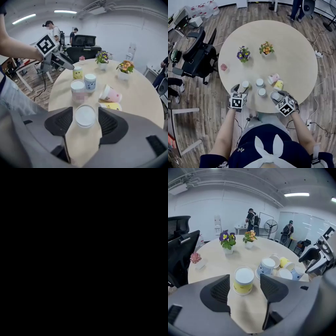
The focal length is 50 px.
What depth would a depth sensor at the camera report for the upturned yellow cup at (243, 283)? 0.106 m
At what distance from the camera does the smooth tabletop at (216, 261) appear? 0.236 m
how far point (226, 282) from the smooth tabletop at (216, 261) 0.225 m
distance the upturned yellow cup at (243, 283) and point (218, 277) 0.063 m
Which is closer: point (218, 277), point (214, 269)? point (218, 277)
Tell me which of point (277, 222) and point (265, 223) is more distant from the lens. point (277, 222)
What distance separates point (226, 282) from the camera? 0.072 m
